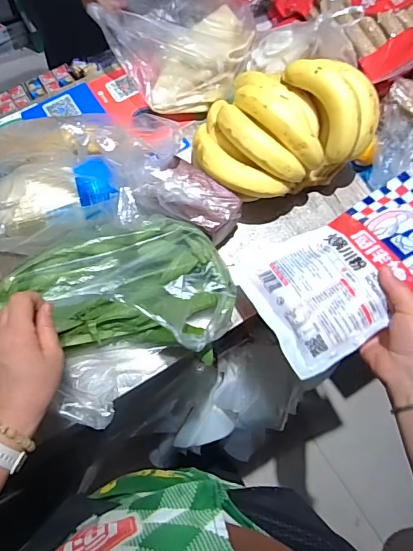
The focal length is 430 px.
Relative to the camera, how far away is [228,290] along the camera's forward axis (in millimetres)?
527

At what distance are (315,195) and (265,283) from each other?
210mm

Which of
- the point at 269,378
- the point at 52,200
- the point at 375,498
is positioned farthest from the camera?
the point at 375,498

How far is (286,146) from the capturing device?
54.8cm

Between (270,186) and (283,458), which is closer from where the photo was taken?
(270,186)

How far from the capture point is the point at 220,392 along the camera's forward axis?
0.78 m

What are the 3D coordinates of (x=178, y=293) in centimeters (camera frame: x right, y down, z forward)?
(-3.5, 2.0, 51.1)

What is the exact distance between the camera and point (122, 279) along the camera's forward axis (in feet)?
1.59

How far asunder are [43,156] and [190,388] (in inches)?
16.57

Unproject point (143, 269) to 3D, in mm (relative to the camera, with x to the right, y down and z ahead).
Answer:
(-75, -8, 502)

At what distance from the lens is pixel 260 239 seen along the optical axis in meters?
0.64

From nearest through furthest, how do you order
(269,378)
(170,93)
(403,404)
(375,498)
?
(403,404) < (170,93) < (269,378) < (375,498)

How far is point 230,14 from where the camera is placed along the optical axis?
2.314ft

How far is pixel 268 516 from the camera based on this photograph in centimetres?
42.7

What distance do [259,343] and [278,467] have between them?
80.6cm

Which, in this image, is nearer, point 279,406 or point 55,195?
point 55,195

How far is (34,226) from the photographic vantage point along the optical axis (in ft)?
1.74

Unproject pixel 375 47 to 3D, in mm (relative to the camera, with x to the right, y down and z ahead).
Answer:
(263, -361, 697)

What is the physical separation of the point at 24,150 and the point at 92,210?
0.11 meters

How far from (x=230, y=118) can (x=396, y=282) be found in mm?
279

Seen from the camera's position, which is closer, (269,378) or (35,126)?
(35,126)

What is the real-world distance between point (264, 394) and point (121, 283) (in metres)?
0.39

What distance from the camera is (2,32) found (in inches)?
64.51
